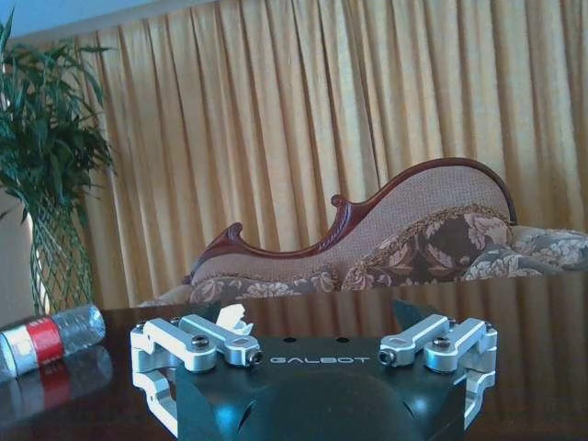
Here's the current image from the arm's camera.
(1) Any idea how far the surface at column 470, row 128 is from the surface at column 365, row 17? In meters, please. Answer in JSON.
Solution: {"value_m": 0.95}
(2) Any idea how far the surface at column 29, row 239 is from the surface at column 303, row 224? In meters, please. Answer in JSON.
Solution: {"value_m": 1.99}
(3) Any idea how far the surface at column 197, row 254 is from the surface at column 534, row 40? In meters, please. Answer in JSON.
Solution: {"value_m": 2.51}
